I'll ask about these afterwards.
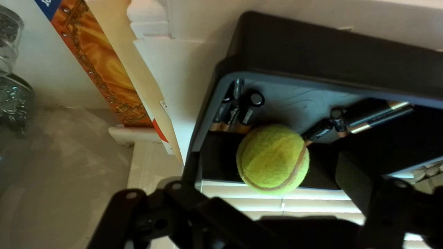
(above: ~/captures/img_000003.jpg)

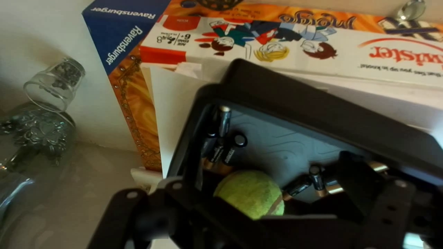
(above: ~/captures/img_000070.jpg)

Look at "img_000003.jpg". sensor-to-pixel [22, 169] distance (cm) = 39.4
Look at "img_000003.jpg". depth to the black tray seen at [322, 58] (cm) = 11.4
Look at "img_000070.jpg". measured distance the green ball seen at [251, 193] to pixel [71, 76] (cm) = 27.9
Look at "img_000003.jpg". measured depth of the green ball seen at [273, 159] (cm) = 20.4
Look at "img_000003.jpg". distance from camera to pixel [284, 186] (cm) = 20.8
